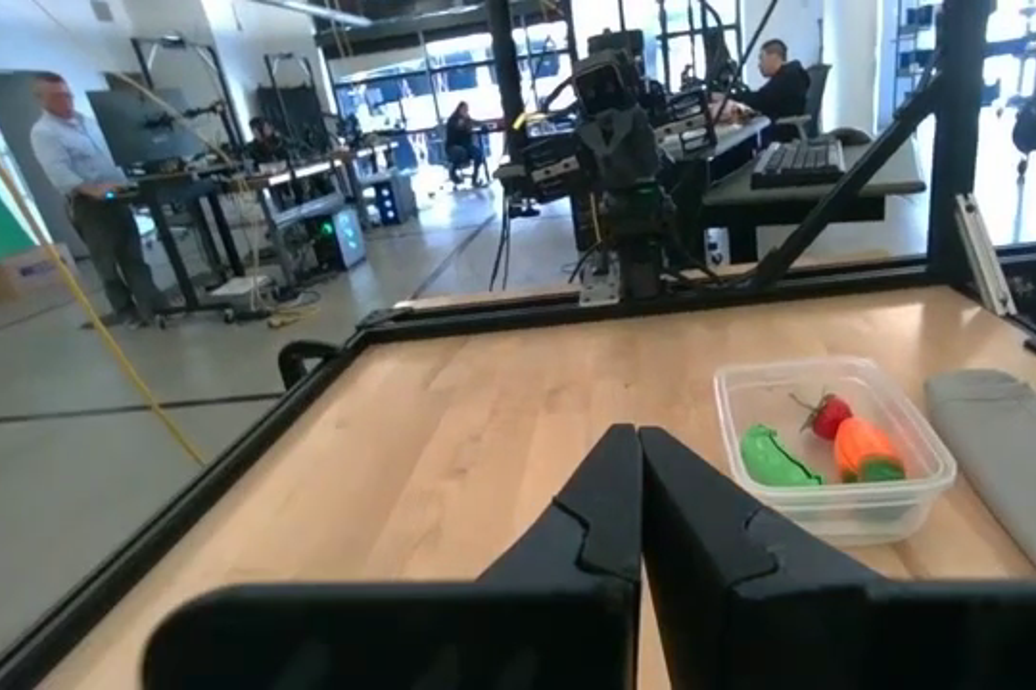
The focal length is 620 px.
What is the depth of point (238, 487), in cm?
51.5
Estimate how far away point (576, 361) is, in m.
0.672
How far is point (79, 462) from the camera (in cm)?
247.0
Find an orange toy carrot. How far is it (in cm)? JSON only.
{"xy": [870, 459], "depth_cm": 39.0}
